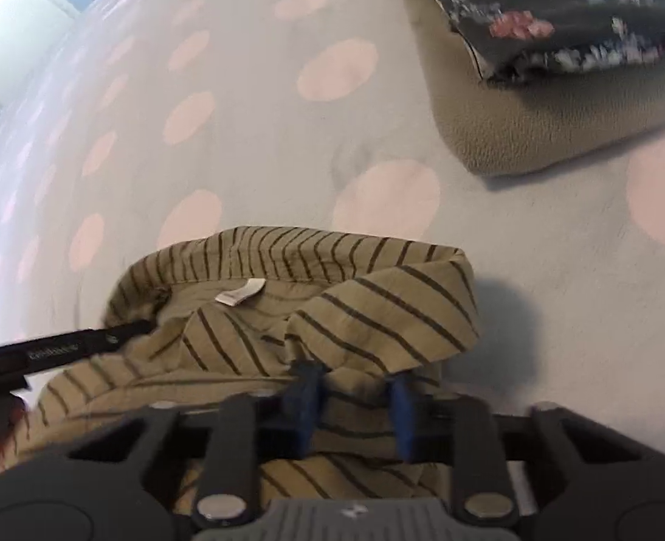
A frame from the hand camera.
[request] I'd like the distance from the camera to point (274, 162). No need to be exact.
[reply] It's roughly 0.35 meters from the lens.
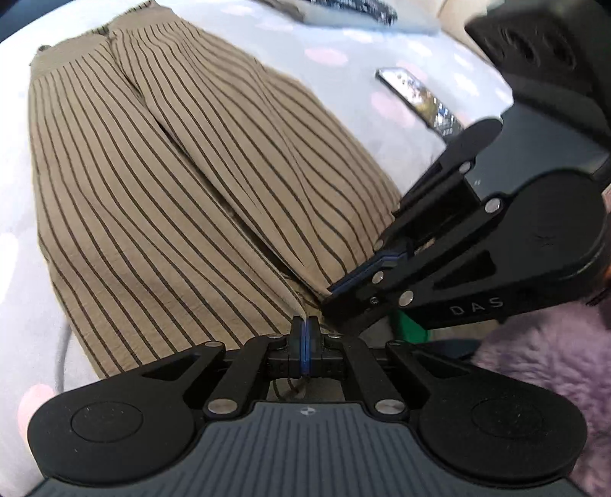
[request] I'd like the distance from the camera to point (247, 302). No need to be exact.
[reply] It's roughly 0.18 meters from the lens.
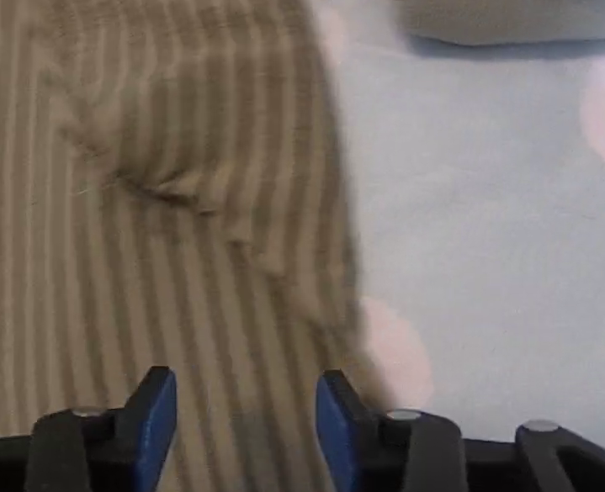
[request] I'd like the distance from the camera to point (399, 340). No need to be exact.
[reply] It's roughly 0.23 meters from the lens.
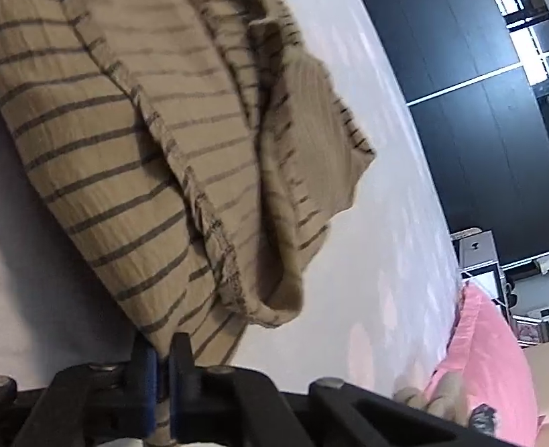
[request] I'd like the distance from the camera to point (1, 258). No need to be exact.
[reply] It's roughly 0.15 meters from the lens.
